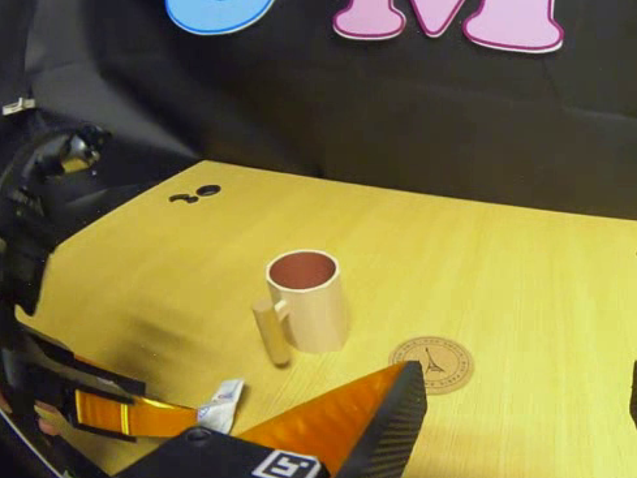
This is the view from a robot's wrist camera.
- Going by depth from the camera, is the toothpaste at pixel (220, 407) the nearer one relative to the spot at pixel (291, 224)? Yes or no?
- yes
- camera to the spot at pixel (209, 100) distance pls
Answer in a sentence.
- I'd say 837 millimeters.
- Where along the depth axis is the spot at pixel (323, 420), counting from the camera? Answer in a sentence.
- It's roughly 121 millimeters from the lens.
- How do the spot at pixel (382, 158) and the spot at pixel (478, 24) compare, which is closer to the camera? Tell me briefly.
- Should be the spot at pixel (478, 24).
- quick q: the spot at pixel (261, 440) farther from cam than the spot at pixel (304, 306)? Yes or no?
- no
